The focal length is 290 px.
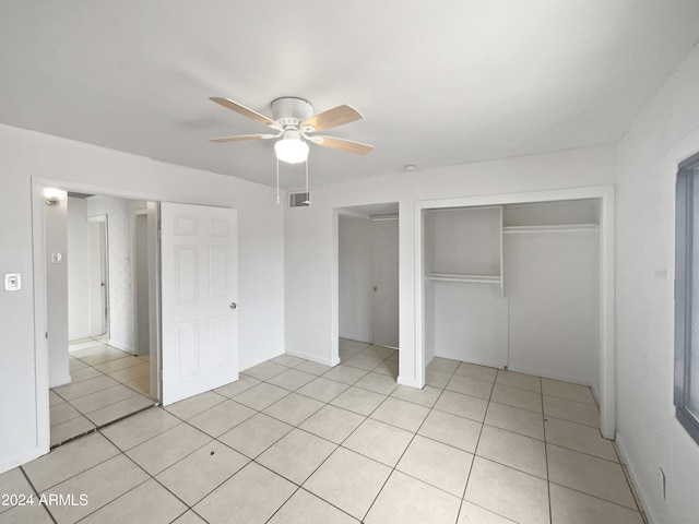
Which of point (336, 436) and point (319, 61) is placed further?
point (336, 436)

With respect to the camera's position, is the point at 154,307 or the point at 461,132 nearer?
the point at 461,132

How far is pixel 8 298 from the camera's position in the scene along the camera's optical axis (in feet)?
6.96

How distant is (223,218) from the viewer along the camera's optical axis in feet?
11.1

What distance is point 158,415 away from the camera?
2779mm

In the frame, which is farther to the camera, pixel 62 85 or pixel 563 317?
pixel 563 317

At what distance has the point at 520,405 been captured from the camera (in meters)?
2.96

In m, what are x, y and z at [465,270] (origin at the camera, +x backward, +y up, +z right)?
(-4.01, -0.11, 1.59)

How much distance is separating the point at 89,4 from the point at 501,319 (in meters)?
4.37

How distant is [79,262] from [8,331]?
11.7 ft

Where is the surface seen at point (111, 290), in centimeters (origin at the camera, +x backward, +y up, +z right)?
(-468, -46, -380)

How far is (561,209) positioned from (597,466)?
2.60 metres

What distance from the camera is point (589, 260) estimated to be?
3.29 metres

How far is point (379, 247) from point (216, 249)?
8.18 feet

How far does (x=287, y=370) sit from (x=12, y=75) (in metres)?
3.44

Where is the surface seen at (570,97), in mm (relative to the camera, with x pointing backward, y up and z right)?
(-1721, 967, 1301)

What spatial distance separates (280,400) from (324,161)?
8.24 feet

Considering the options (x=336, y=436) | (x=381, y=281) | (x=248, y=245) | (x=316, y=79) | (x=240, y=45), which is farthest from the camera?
(x=381, y=281)

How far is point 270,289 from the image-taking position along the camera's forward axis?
13.6 ft

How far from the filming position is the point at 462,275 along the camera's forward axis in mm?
3879

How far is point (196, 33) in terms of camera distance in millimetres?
1197

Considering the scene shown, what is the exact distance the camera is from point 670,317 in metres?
1.49

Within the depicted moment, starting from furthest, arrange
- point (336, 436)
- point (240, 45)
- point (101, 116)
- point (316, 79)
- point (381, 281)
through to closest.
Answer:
point (381, 281) → point (336, 436) → point (101, 116) → point (316, 79) → point (240, 45)
